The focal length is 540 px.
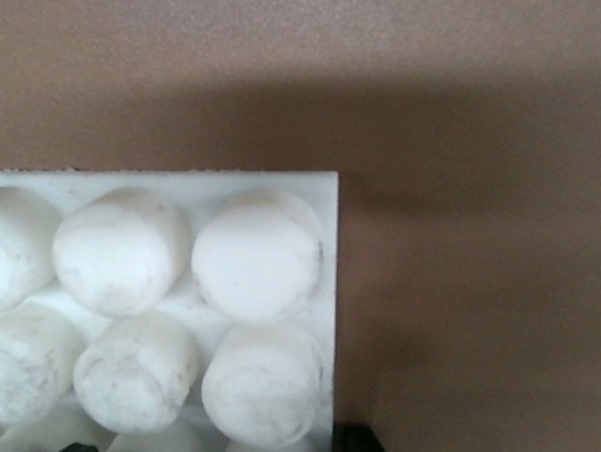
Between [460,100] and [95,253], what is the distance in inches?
3.30

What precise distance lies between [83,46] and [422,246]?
9.0 centimetres

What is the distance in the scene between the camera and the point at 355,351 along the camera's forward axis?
0.14 metres

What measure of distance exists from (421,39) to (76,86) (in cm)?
7.7

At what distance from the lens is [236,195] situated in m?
0.12

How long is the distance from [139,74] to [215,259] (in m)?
0.05

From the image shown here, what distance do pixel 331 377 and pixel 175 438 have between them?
44 mm

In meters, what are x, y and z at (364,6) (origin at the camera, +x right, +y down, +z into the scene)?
(0.013, -0.045, 0.113)

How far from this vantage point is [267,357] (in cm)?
11.7

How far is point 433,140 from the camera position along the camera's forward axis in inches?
4.74

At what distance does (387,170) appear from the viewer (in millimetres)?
123

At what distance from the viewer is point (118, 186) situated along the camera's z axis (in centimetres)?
12.5

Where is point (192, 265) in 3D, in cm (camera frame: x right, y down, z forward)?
(-2.6, 0.9, 12.8)

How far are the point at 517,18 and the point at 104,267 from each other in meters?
0.10

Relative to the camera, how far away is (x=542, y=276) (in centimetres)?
12.7

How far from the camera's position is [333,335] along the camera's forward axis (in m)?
0.13

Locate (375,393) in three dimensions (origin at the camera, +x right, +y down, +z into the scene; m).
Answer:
(0.019, 0.044, 0.140)

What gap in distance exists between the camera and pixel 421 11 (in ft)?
0.37
